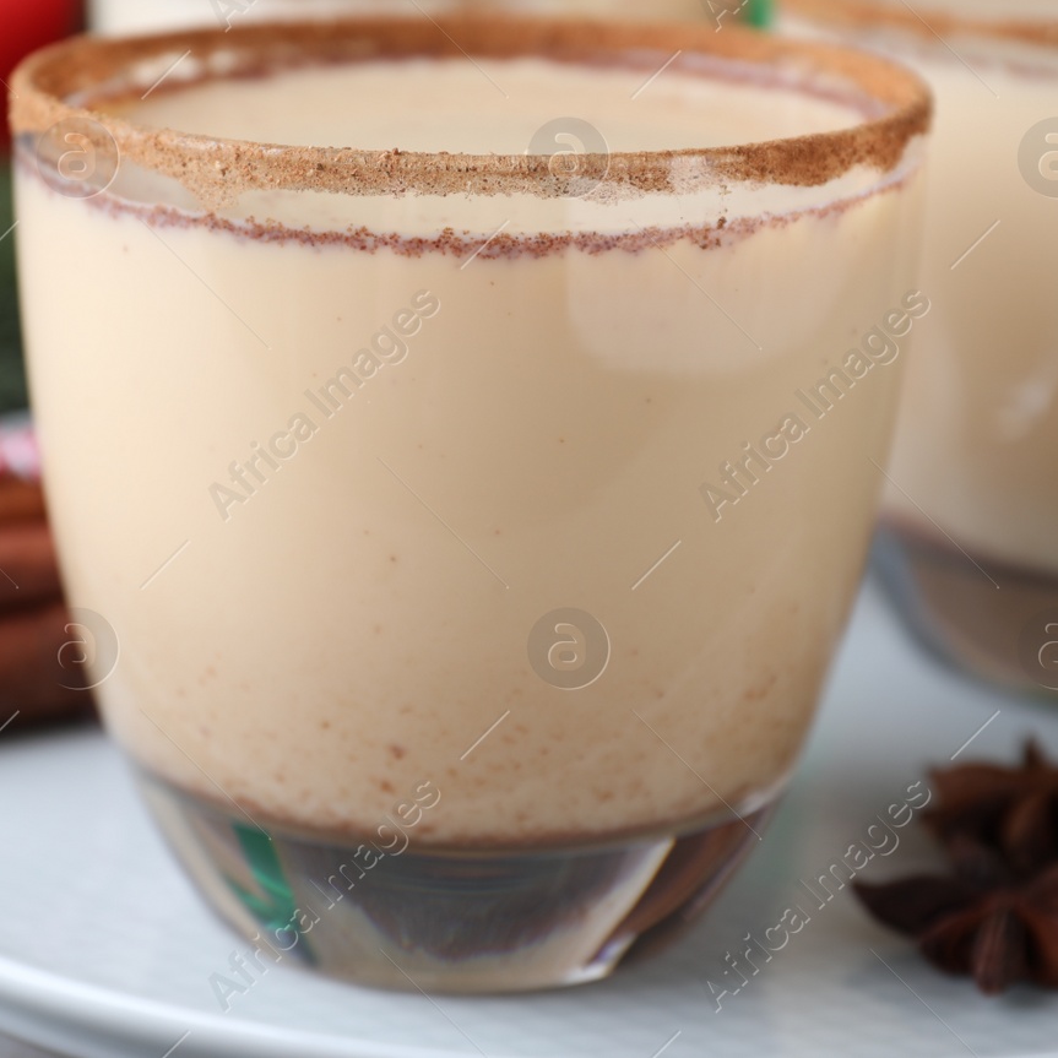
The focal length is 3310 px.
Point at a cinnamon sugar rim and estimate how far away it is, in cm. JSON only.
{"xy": [466, 38], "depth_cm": 31.9}
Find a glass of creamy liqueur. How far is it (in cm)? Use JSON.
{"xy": [460, 459], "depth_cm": 27.7}
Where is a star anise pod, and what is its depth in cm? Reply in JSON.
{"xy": [1013, 923], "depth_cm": 30.1}
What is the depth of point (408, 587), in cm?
28.3
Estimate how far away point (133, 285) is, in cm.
28.4
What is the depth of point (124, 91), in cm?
31.0
